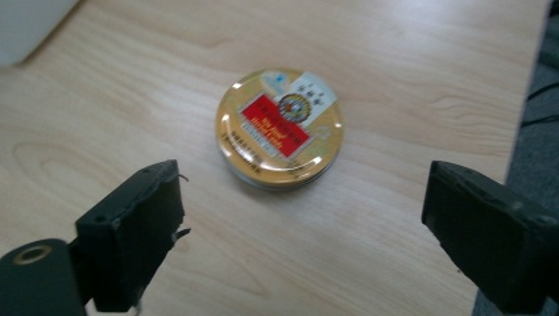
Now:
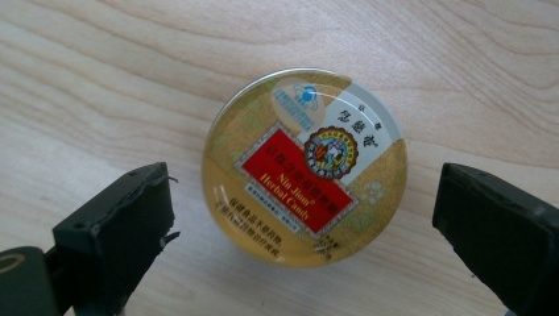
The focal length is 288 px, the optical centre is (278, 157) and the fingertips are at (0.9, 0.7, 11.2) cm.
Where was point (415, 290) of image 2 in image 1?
[386, 256]
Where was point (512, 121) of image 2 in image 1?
[419, 120]
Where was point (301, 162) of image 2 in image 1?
[276, 112]
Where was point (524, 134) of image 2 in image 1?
[430, 128]
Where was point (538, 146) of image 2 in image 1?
[443, 136]
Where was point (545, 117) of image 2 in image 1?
[440, 118]
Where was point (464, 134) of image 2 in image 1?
[390, 127]
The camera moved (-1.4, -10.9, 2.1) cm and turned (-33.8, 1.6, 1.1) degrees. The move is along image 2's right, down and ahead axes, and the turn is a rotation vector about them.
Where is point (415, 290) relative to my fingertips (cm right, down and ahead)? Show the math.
Match in image 1: (386, 256)
Lens distortion: small
With the camera's turn undone = (386, 256) rotated by (33.8, -1.6, -1.1) degrees = (375, 79)
Parallax in y = 79 - 290 = -211 px
Pixels from centre = 79 - 157 = -78 px
Depth = (focal length * move down - pixels from centre * move ahead) / parallax = (288 * (-10.9) - (-78) * 2.1) / (-211) = (-3139.2 - (-163.8)) / (-211) = -2975.4 / (-211) = 14.1 cm
Right of the camera = (x - centre x) * depth / focal length = (415 - 278) * 14.1 / 288 = 6.7 cm
Down from the camera = (y - centre y) * depth / focal length = (290 - 157) * 14.1 / 288 = 6.5 cm
From the fingertips = (right, down, depth) - fingertips = (6.7, 6.5, 14.1) - (0.9, 0.7, 11.2) = (5.8, 5.8, 2.9) cm
If I closed now, would that point be between the fingertips? no
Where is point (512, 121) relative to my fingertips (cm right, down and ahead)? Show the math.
Match in image 1: (419, 120)
Lens distortion: small
With the camera's turn undone = (419, 120) rotated by (33.8, -1.6, -1.1) degrees = (449, -96)
Parallax in y = -96 - 121 = -217 px
Pixels from centre = -96 - 157 = -253 px
Depth = (focal length * move down - pixels from centre * move ahead) / parallax = (288 * (-10.9) - (-253) * 2.1) / (-217) = (-3139.2 - (-531.3)) / (-217) = -2607.9 / (-217) = 12.0 cm
Right of the camera = (x - centre x) * depth / focal length = (512 - 278) * 12.0 / 288 = 9.8 cm
Down from the camera = (y - centre y) * depth / focal length = (121 - 157) * 12.0 / 288 = -1.5 cm
From the fingertips = (right, down, depth) - fingertips = (9.8, -1.5, 12.0) - (0.9, 0.7, 11.2) = (8.9, -2.2, 0.8) cm
If I closed now, would that point be between the fingertips? no
